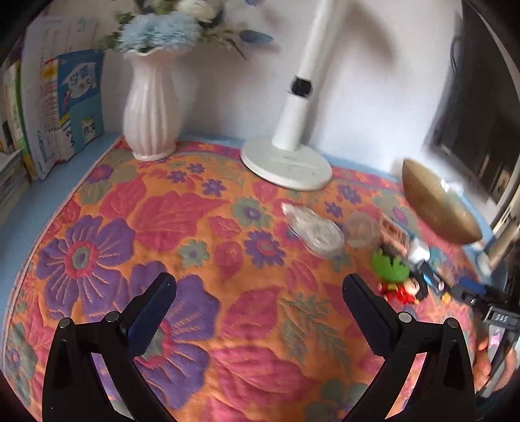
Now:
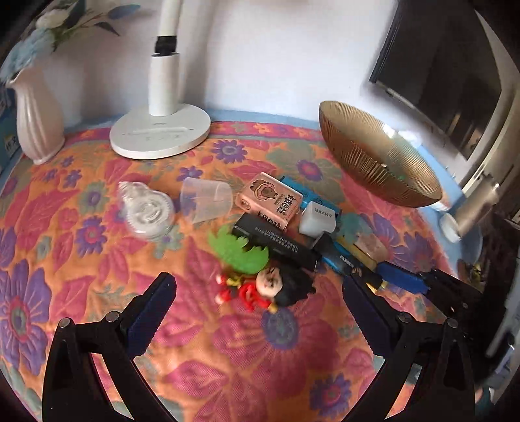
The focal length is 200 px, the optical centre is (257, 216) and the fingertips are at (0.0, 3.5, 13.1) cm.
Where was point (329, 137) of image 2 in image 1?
[409, 189]
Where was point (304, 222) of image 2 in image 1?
[411, 252]
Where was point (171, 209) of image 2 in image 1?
[340, 234]
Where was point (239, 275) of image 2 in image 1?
[393, 282]
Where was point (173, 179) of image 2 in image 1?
[323, 210]
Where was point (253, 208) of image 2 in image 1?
[386, 240]
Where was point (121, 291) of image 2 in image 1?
[314, 299]
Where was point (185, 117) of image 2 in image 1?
[310, 157]
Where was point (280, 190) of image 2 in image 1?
[397, 228]
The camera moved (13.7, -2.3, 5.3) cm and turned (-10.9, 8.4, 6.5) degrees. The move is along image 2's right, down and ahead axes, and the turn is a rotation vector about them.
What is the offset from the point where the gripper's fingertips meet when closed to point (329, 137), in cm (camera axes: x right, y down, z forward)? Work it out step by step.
Same point in image 1: (409, 189)
Lens distortion: too large to triangulate
Estimated depth ≈ 25.2 cm
Right of the camera ≈ 10.0 cm
Down from the camera ≈ -11.1 cm
Offset = (right, down, depth) - fingertips = (10.0, -11.1, 25.2) - (0.0, 3.5, 13.1) = (10.0, -14.6, 12.1) cm
Would closing now pinch that exact spot? no
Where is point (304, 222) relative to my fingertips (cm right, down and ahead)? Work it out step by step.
Same point in image 1: (411, 252)
Lens distortion: too large to triangulate
Estimated depth ≈ 18.8 cm
Right of the camera = (x - centre x) * depth / focal length = (304 - 257) * 18.8 / 200 = 4.4 cm
Down from the camera = (y - centre y) * depth / focal length = (222 - 216) * 18.8 / 200 = 0.6 cm
Offset = (right, down, depth) - fingertips = (4.4, 0.6, 18.8) - (0.0, 3.5, 13.1) = (4.4, -2.9, 5.7) cm
Would closing now pinch that exact spot? no
